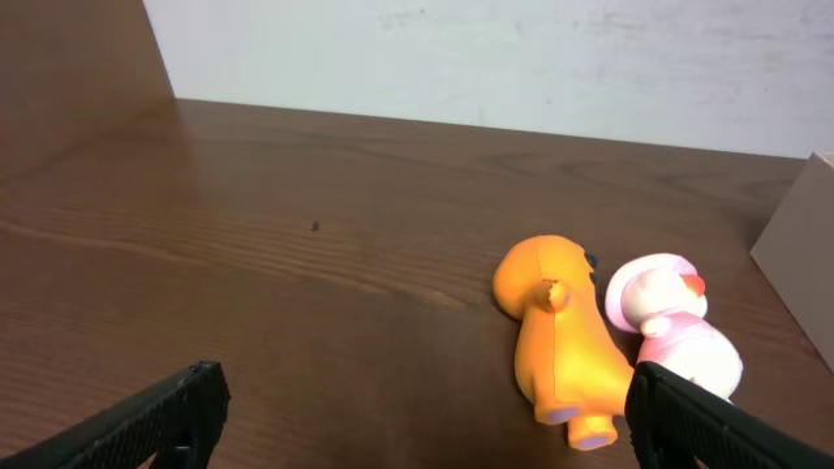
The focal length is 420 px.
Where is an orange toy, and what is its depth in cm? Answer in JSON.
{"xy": [575, 371], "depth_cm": 22.4}
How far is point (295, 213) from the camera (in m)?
0.425
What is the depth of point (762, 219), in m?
0.429
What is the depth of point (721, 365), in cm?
23.7
